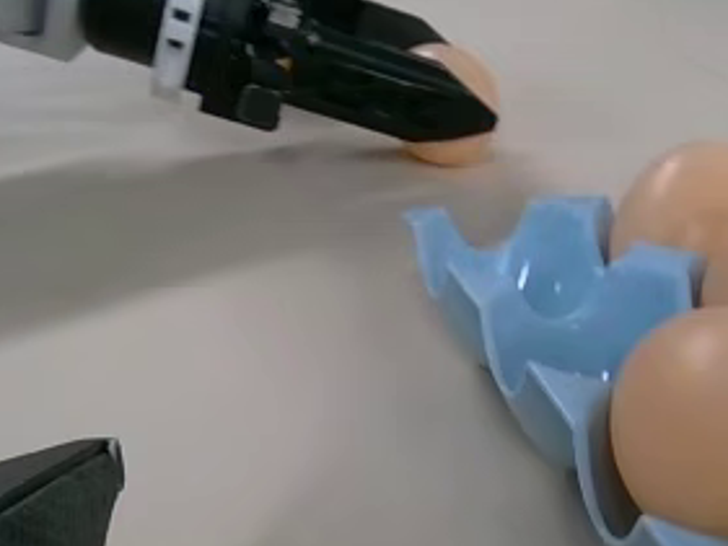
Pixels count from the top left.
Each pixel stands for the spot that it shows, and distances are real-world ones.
What's the as-the-crow-flies distance from the spot at x=24, y=174 to the spot at x=382, y=516?
=> They're about 20.5cm apart.
Is the spot at x=68, y=534 further back in the scene than the spot at x=24, y=174? Answer yes or no.
=> no
does the spot at x=532, y=428 sit further than 10cm away from the lens
Answer yes or no.
=> yes
Distance of the spot at x=154, y=153 relative to the spot at x=532, y=428?
=> Best guess: 21.1cm.
Looking at this photo, what's the depth of the spot at x=301, y=86?
=> Its depth is about 34.9cm.
Is it more than 22cm from the camera to the spot at x=128, y=21? Answer yes or no.
=> yes
